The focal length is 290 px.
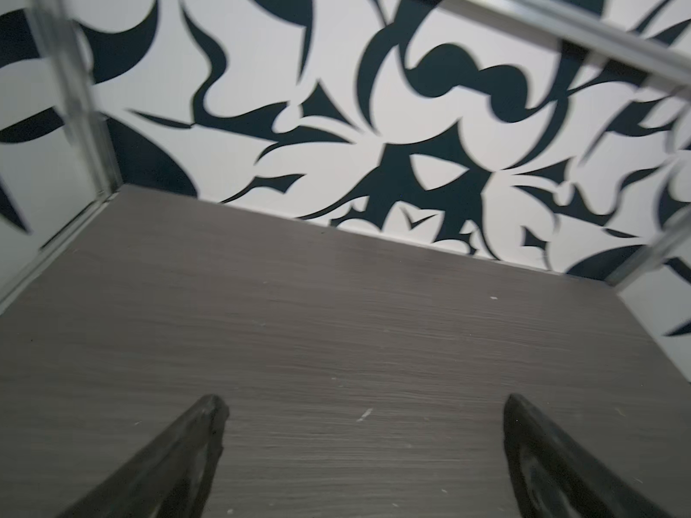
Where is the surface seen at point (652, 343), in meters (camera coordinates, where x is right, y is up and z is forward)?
(0.664, -0.172, 0.598)

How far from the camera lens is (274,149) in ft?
1.738

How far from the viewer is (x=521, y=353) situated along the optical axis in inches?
19.45

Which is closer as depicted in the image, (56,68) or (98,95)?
(56,68)

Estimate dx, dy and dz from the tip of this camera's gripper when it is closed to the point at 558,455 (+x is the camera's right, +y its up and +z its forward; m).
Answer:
(0.046, 0.004, -0.028)

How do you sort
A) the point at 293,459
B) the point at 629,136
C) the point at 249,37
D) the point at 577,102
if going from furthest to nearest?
the point at 629,136
the point at 577,102
the point at 249,37
the point at 293,459

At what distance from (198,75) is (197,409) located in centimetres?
51.5

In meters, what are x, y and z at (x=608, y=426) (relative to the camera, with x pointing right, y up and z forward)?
(0.405, -0.242, 0.435)

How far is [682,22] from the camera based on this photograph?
0.393 meters

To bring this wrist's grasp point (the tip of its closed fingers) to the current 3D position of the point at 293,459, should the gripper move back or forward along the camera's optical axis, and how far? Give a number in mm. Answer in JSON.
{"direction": "forward", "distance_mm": 225}

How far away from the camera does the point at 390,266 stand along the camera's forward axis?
0.569 metres

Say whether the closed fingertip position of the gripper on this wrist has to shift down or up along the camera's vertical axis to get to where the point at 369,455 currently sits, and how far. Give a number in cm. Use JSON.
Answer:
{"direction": "down", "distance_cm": 16.3}

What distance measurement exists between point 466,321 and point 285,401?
1.096ft

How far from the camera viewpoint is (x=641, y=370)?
0.536m

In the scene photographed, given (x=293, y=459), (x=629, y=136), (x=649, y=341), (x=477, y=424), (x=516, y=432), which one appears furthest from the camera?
(x=649, y=341)

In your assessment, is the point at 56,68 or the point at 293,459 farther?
the point at 56,68

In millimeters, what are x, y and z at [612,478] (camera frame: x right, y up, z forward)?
(58, -45, 62)

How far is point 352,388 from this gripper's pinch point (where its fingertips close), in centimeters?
31.1

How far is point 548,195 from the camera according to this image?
59.0 centimetres

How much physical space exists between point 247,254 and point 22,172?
31.1cm

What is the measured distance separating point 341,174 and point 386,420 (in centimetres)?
39.8

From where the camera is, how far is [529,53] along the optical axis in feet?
1.400

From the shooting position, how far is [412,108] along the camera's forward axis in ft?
1.585

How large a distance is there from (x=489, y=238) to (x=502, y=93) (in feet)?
0.987

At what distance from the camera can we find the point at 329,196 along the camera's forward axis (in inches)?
23.29

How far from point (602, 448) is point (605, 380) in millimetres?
136

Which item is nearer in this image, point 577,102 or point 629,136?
point 577,102
